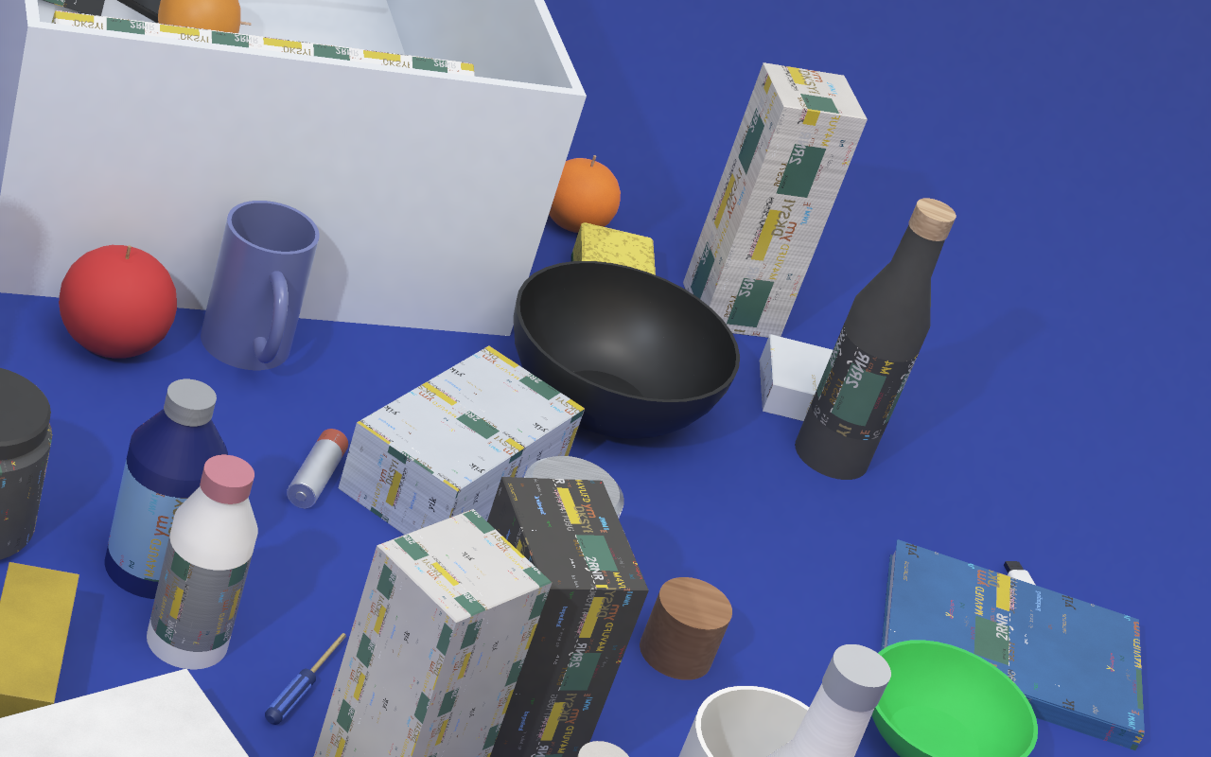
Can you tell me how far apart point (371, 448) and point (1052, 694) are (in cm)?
50.4

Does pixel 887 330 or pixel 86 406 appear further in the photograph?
pixel 887 330

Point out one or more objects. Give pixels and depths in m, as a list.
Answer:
- cylinder [685,628]: 1.571 m
- battery [317,468]: 1.633 m

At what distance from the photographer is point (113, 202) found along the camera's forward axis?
1.701 meters

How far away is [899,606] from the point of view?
5.583 ft

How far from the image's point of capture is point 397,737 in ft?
4.401

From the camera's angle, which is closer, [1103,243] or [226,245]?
[226,245]

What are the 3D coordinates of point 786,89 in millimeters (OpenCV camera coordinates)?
(140, -224, 1853)

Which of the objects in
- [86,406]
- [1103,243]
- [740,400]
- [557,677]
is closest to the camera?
[557,677]

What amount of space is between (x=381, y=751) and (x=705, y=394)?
484mm

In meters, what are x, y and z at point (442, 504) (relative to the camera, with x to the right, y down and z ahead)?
(-0.109, 0.085, 1.605)

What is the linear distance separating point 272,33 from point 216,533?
0.826 m

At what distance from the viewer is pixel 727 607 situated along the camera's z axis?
5.238 ft

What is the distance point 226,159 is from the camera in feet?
5.585

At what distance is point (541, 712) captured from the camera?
56.27 inches

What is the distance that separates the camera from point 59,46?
161.5 cm

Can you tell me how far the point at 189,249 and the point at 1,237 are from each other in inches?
5.27

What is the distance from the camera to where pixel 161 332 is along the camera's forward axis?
1682mm
